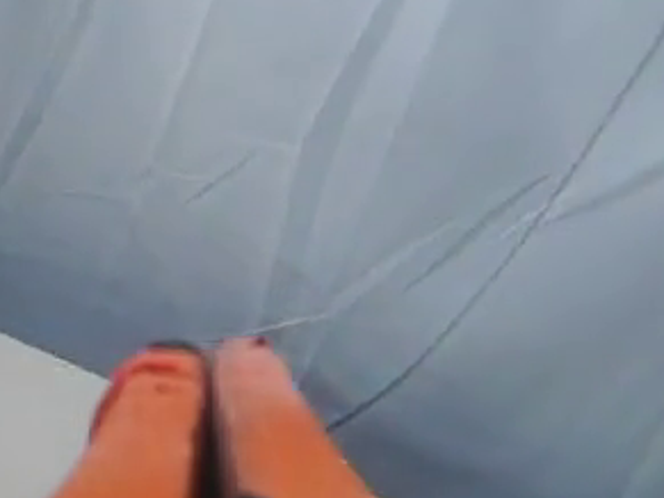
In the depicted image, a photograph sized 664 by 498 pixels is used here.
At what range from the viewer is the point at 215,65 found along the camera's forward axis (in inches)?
30.23

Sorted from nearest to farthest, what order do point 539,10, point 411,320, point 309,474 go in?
point 309,474, point 539,10, point 411,320

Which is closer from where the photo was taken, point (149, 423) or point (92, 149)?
point (149, 423)

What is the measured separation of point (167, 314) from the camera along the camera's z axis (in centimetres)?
82.0

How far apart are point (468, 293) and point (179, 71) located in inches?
10.28

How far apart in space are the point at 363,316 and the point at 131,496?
0.749 m

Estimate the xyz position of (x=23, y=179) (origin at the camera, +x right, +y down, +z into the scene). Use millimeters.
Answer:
(-215, -47, 768)

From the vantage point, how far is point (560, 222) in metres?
0.817

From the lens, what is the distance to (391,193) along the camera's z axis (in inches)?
31.69

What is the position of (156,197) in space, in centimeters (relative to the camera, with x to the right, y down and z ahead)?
(-12.4, -3.6, 79.2)

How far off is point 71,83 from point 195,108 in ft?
0.288

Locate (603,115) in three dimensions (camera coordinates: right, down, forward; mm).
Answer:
(185, -93, 795)

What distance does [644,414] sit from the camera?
0.865m

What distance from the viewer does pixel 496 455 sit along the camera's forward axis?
87.2 centimetres

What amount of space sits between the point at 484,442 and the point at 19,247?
36.8 centimetres

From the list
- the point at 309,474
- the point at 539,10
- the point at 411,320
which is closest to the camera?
the point at 309,474

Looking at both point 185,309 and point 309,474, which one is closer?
point 309,474

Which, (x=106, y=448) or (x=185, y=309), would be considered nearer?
(x=106, y=448)

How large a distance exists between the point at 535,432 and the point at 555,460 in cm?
2.6

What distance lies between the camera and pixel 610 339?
84.6 cm

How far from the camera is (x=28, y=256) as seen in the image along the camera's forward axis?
2.578ft

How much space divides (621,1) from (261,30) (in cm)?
24.2

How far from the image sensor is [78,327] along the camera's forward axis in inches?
31.98
